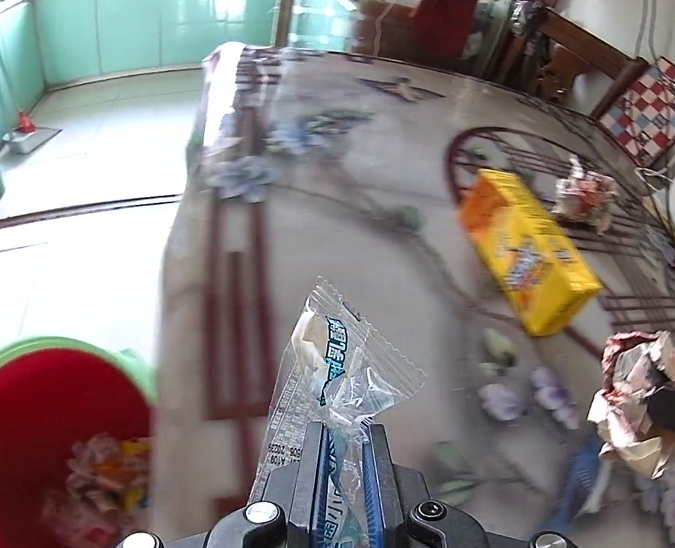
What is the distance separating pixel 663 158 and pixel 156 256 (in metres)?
1.414

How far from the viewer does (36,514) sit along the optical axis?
0.280 meters

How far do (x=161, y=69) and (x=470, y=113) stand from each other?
2.372m

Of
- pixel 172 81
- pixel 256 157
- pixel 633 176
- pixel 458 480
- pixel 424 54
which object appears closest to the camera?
pixel 458 480

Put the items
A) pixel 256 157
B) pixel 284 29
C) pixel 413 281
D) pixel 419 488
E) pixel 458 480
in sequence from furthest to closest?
pixel 284 29 > pixel 256 157 > pixel 413 281 > pixel 458 480 > pixel 419 488

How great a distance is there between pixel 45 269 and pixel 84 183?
1.542 feet

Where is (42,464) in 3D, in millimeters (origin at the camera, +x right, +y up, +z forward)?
(-345, -204, 327)

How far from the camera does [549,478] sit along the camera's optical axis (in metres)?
0.205

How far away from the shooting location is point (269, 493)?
83mm

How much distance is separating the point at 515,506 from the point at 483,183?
246 mm

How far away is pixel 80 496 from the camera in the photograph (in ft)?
1.121

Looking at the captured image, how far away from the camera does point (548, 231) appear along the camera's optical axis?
272 mm

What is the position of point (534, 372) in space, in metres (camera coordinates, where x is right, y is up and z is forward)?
(0.144, -0.068, 0.258)

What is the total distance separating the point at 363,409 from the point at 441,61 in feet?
4.191

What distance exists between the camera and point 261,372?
0.735 ft

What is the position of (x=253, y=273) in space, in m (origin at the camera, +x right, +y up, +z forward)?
(-0.058, 0.001, 0.271)

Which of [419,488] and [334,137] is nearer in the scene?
[419,488]

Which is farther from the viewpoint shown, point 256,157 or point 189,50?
point 189,50

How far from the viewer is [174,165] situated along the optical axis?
1531 millimetres

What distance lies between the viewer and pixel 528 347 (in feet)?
0.892

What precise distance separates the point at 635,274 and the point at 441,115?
0.324 metres

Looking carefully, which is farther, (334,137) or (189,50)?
(189,50)

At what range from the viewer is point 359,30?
1.054 meters
